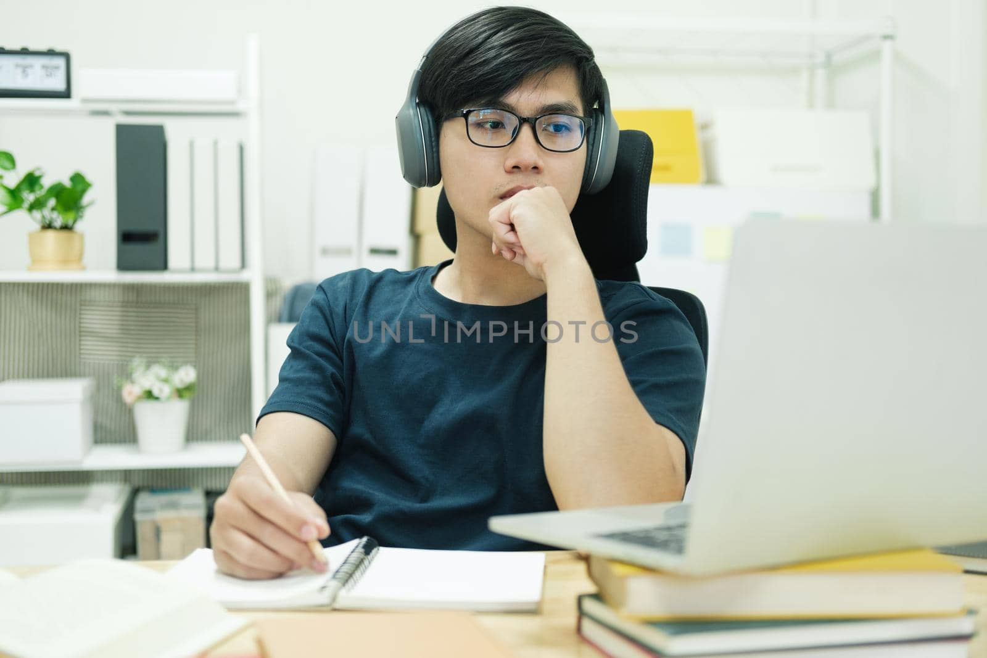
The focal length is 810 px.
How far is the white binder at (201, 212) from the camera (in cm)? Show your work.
Edge pixels: (203, 138), (203, 270)
True span ≈ 30.5 cm
Apparent span = 270 - 138 = 132 px
Distance = focal length * true span / apparent span = 810 * 30.5 / 132 = 187.2 cm
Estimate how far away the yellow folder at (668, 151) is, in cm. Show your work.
Edge pixels: (619, 127), (697, 127)
True span ≈ 22.2 cm
Apparent span = 697 - 619 = 78 px
Distance = focal length * true span / apparent span = 810 * 22.2 / 78 = 230.5 cm
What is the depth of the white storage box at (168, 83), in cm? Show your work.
Edge pixels: (77, 85), (239, 87)
True span ≈ 37.2 cm
Apparent span = sqrt((239 - 77)^2 + (87 - 85)^2) = 162 px
Distance = focal length * true span / apparent span = 810 * 37.2 / 162 = 186.0 cm
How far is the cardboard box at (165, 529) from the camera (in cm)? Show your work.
Edge pixels: (134, 524), (206, 524)
True span ≈ 17.4 cm
Apparent span = 206 - 134 = 72 px
Distance = focal length * true span / apparent span = 810 * 17.4 / 72 = 195.7 cm
